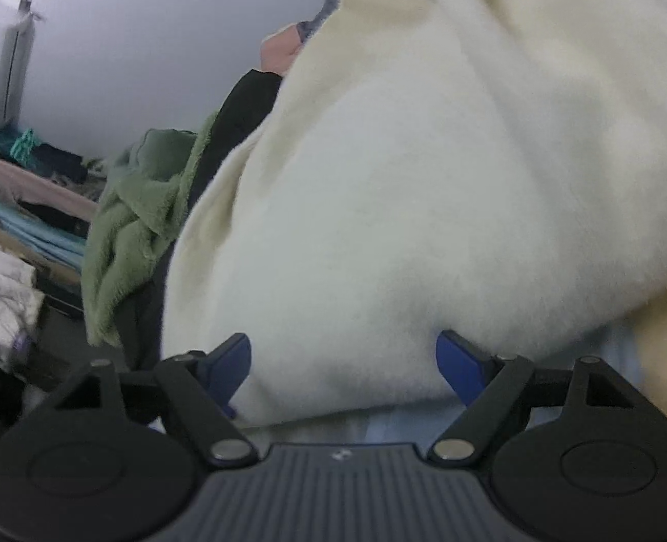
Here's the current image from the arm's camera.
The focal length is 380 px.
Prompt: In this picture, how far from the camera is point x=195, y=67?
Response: Estimated at 1668 mm.

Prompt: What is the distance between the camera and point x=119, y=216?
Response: Looks like 756 mm.

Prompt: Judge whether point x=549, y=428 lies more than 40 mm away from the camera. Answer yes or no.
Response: Yes.

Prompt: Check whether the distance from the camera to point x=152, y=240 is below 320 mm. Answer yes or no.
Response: No.

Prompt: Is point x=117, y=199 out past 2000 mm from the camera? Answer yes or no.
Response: No.

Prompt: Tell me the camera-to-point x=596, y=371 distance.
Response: Around 77 mm.

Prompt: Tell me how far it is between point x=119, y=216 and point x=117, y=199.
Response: They're about 67 mm apart.

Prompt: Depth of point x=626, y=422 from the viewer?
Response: Its depth is about 52 mm.

